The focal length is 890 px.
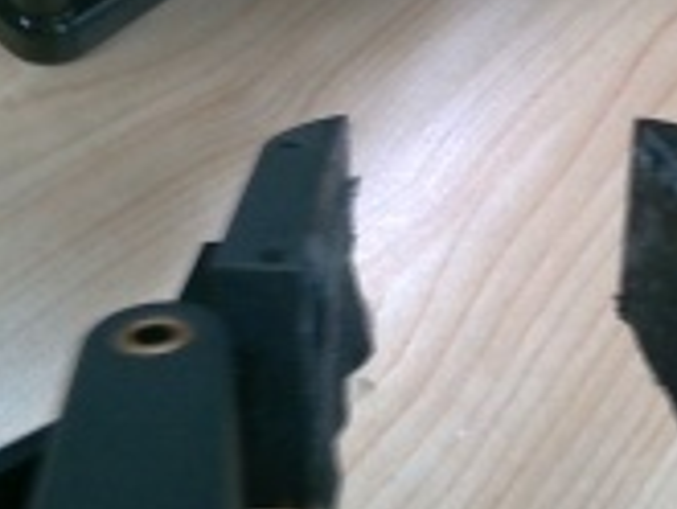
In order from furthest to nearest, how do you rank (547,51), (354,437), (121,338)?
1. (547,51)
2. (354,437)
3. (121,338)

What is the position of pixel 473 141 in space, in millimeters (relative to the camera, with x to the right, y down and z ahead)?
(37, -31, 239)

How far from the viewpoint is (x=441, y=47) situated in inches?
9.82

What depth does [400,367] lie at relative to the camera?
0.211 m

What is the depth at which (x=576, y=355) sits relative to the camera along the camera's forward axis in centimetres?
22.1

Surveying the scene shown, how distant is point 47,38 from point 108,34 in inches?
0.68

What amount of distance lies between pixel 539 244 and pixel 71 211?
11.6 centimetres

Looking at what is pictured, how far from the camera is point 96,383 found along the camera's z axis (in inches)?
2.71

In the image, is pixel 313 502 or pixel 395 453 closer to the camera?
pixel 313 502

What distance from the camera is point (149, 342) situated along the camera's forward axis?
76 millimetres

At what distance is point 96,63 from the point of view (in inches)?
8.86

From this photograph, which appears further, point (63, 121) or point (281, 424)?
point (63, 121)

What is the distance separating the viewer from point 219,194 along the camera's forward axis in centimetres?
21.8

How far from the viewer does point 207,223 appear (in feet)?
0.703

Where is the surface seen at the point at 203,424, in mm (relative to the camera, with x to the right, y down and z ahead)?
(-9, 12, 64)

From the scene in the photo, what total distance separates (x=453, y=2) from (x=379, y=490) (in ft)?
0.462

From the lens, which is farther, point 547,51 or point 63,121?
point 547,51

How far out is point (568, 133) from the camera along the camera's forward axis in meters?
0.247

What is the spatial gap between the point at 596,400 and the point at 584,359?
0.034ft

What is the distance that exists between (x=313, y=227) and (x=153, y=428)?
2.6cm

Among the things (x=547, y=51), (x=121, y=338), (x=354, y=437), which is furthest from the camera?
(x=547, y=51)

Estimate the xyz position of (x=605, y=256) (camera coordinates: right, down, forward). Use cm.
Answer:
(7.1, 0.0, 23.4)

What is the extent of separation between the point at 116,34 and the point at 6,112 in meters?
0.035
